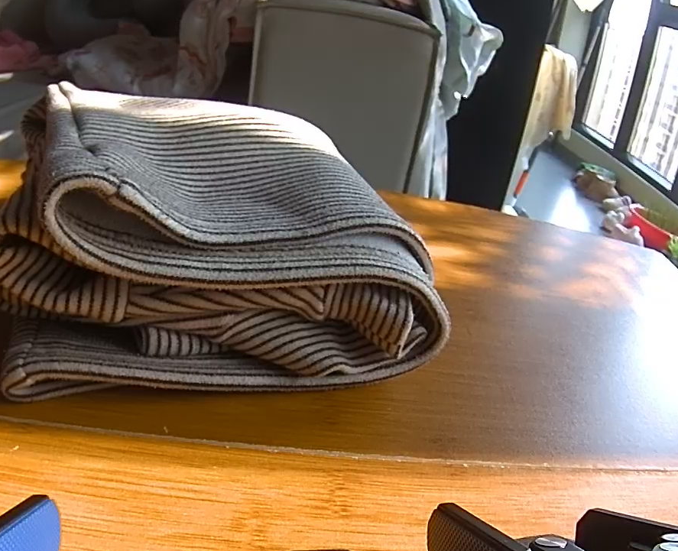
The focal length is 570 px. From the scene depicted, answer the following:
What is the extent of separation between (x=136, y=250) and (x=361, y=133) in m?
0.637

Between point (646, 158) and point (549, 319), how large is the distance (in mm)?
3181

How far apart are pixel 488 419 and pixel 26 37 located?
130.6cm

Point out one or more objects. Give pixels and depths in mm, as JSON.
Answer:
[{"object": "wooden table", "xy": [585, 338], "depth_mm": 296}]

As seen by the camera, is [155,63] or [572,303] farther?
[155,63]

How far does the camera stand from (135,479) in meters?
0.156

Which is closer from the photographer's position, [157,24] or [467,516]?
[467,516]

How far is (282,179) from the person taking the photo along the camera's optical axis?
23.2cm

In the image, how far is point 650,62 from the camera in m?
2.808

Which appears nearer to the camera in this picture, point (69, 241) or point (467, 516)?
point (467, 516)

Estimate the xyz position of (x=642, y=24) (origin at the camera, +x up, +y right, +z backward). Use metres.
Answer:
(1.573, 1.884, -2.880)

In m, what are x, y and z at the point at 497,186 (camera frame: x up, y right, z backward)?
(0.228, 0.399, -1.384)

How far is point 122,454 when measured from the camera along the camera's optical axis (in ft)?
0.537

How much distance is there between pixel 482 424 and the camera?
0.700ft

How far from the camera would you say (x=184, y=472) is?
163 millimetres

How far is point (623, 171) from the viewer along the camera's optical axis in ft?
9.635

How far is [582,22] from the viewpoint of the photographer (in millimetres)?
3406

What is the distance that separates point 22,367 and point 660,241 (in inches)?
99.97
